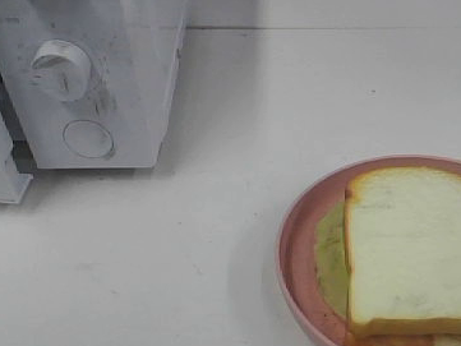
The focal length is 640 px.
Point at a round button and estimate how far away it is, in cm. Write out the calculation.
Position in the image: (88, 139)
Edges: (64, 139), (111, 139)
Size in the image = 111 − 64 = 47 px
Actual size ≈ 3.5 cm
Distance = focal length × actual size / size in the image = 640 × 3.5 / 47 = 47.7 cm
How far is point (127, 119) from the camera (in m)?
0.473
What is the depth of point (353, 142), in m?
0.564
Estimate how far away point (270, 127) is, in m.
0.575
